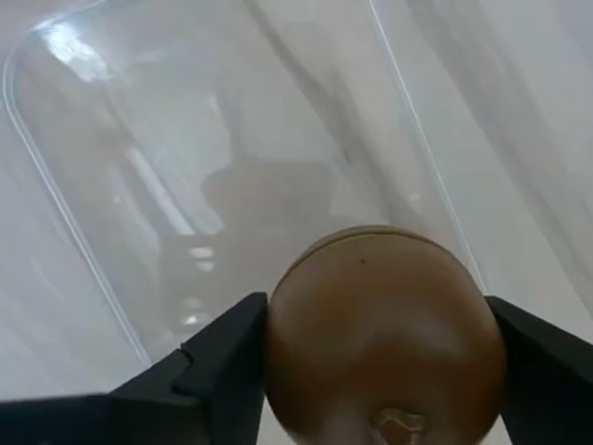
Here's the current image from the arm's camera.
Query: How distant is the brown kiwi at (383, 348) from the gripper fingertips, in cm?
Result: 3.4 cm
